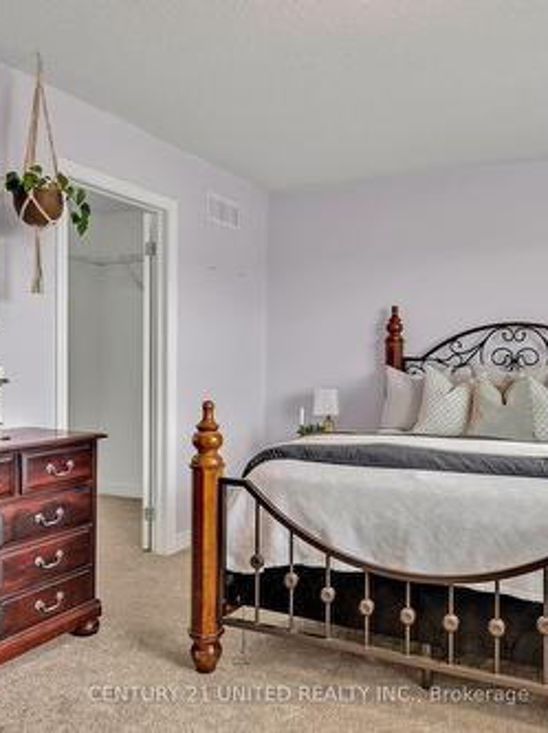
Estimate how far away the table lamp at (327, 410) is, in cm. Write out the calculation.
Edges: (325, 387), (325, 432)
Actual size ≈ 30.4 cm
Size in the image = 432 - 387 = 45 px
Focal length ≈ 660 px
Depth = focal length · actual size / size in the image = 660 · 30.4 / 45 = 445.9 cm
